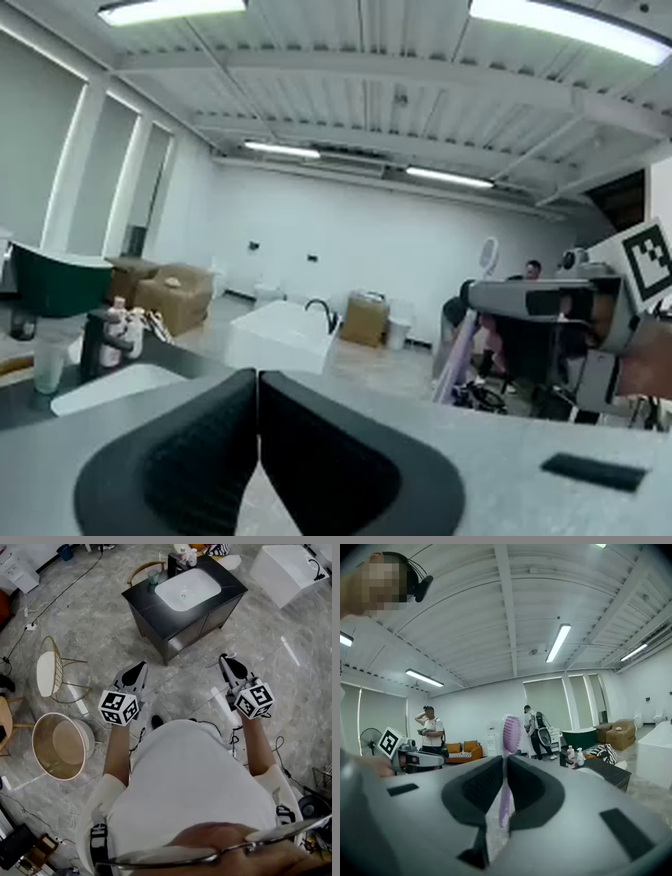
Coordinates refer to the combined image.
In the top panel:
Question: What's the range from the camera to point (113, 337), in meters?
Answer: 0.743

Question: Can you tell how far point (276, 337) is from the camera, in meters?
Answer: 2.225

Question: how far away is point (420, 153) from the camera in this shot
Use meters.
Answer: 3.950

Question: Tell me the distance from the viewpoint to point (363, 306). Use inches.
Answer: 192.5

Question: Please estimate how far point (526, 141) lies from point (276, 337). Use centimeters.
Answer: 341.9

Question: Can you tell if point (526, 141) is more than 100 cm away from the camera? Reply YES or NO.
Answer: YES

